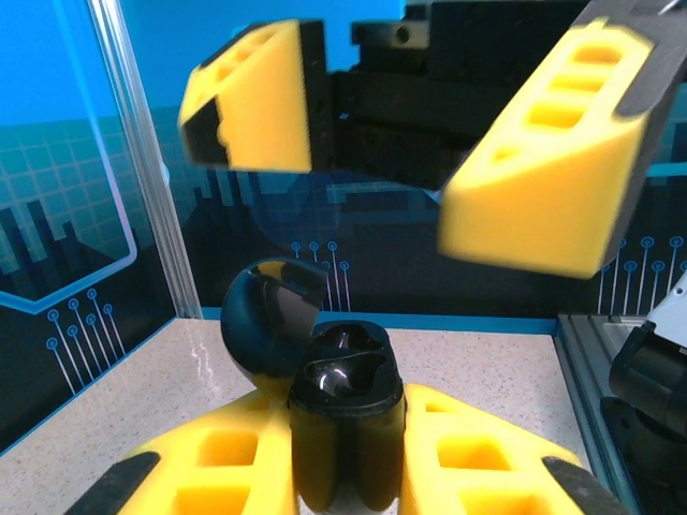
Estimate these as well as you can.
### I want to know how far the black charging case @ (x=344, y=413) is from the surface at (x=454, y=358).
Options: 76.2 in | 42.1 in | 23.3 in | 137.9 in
23.3 in

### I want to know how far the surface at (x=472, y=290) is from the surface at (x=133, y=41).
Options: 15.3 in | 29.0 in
29.0 in

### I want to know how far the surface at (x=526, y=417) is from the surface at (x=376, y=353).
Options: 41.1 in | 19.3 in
19.3 in

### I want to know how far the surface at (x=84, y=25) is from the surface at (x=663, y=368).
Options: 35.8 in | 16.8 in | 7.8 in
35.8 in

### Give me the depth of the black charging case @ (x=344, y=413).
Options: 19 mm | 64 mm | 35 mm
64 mm

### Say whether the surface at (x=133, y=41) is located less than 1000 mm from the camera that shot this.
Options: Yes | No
Yes

